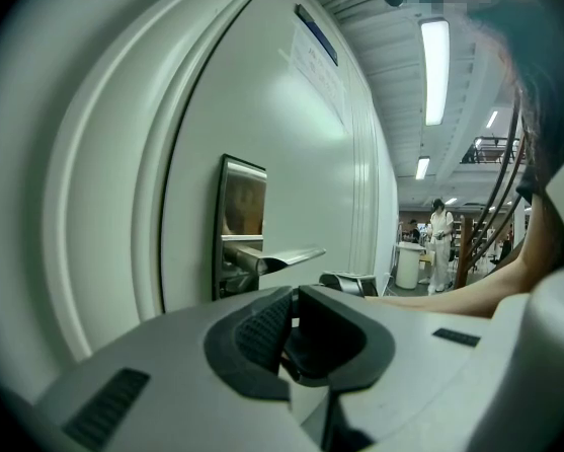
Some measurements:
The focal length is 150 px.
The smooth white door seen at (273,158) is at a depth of 9.0 inches.
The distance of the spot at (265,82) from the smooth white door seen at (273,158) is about 5.4 inches.
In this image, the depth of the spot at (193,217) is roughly 6.1 inches.
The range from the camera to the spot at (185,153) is 5.5 inches.
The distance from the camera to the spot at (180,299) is 5.8 inches.
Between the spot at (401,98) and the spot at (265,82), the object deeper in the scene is the spot at (401,98).
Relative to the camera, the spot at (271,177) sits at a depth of 9.1 inches.
